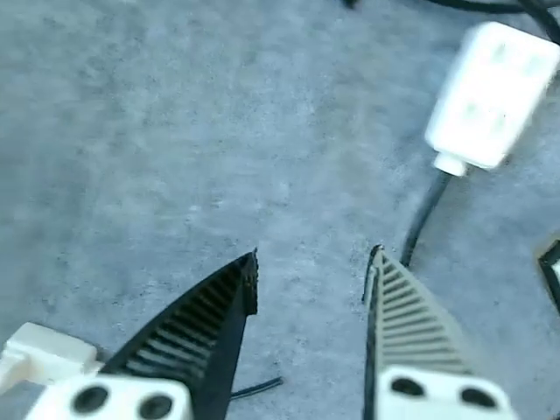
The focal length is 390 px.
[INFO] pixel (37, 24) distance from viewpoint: 0.176 m
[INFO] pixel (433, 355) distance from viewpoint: 0.085 m
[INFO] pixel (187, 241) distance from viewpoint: 0.220 m
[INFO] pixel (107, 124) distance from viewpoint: 0.193 m
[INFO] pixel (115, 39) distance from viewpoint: 0.174 m
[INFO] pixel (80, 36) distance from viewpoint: 0.175 m
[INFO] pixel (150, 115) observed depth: 0.188 m
